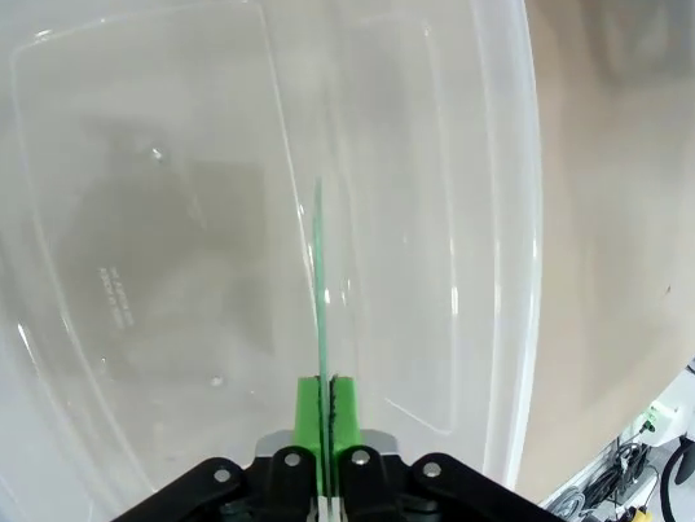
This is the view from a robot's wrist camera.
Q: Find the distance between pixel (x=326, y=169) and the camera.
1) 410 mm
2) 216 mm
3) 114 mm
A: 2
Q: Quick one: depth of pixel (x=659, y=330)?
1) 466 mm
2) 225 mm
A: 1
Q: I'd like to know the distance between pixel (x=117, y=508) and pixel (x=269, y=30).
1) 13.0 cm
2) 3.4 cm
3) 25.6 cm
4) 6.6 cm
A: 3
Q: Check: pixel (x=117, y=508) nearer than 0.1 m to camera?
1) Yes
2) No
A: 2
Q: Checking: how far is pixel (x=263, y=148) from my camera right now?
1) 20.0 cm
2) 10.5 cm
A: 1
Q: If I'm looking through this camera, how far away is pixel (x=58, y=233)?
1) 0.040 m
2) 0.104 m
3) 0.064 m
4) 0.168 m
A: 4
